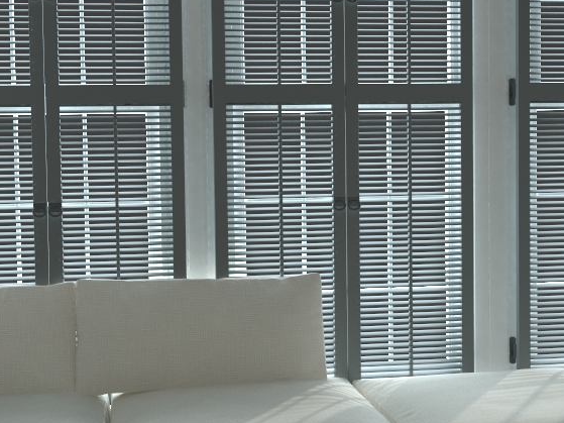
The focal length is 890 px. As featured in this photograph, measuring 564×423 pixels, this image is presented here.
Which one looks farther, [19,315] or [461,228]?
[461,228]

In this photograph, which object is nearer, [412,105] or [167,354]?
[167,354]

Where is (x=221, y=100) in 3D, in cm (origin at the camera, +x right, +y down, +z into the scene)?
(-19, -35, 284)

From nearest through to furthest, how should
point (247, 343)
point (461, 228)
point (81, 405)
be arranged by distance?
1. point (81, 405)
2. point (247, 343)
3. point (461, 228)

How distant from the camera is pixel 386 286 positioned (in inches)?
117

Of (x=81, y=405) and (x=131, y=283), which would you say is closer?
(x=81, y=405)

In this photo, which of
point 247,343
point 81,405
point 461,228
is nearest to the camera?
point 81,405

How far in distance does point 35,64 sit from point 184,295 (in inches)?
33.6

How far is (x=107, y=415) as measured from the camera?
8.63 feet

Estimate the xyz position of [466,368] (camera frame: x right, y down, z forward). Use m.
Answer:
(0.62, 0.53, 3.03)

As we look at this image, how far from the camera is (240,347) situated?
2.74 meters

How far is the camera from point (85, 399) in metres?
2.63

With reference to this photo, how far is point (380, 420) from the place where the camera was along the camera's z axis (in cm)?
243

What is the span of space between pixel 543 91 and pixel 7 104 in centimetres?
175

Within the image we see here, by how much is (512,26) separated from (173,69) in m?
1.16

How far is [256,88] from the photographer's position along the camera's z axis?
286 centimetres

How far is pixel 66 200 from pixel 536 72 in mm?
1608

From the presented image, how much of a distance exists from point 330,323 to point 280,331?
24 centimetres

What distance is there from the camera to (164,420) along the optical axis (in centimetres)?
240

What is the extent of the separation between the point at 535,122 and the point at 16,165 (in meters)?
1.75

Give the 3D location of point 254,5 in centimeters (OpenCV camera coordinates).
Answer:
(-9, -66, 285)

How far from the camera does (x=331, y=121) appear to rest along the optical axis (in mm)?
2915

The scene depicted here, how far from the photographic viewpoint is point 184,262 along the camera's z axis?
285 cm
